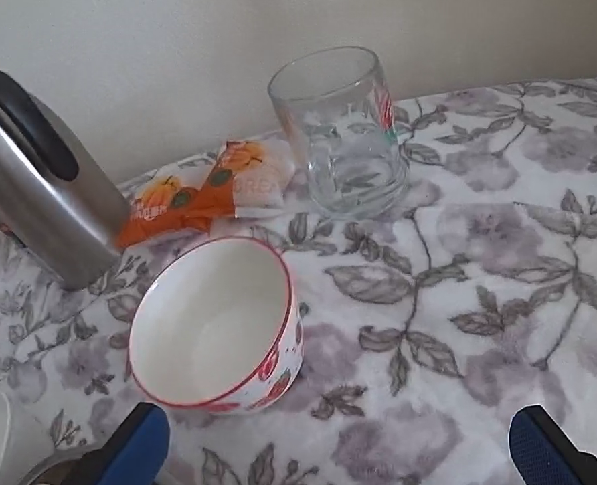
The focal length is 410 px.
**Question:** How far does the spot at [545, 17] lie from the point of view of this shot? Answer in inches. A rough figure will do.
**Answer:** Around 14 in.

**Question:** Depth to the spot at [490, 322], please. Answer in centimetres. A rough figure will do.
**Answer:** Depth: 23 cm.

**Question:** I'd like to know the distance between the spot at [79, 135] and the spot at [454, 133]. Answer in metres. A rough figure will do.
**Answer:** That's roughly 0.48 m.

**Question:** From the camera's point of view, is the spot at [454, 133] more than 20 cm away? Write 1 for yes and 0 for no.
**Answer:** 1

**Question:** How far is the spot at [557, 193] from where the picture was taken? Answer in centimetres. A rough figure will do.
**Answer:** Depth: 27 cm.

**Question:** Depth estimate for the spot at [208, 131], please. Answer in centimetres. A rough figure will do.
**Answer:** Around 51 cm.

